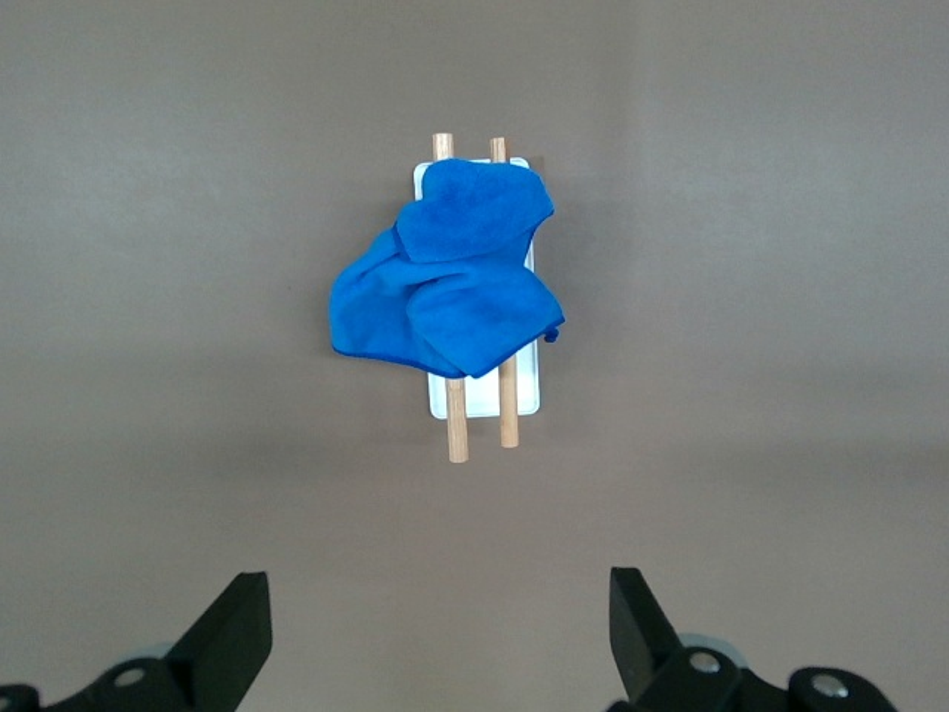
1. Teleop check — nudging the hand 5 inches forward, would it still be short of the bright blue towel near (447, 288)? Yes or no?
Yes
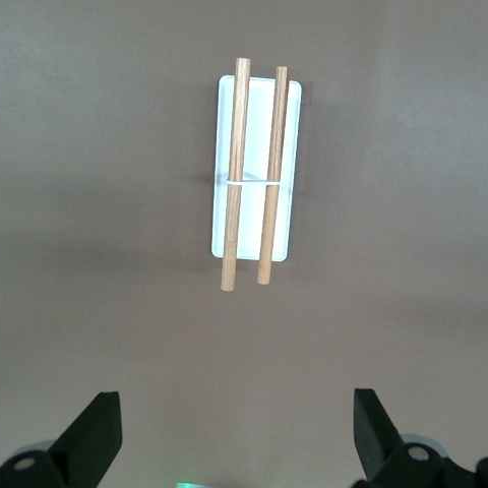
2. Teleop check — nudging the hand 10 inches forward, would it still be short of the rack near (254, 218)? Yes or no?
Yes
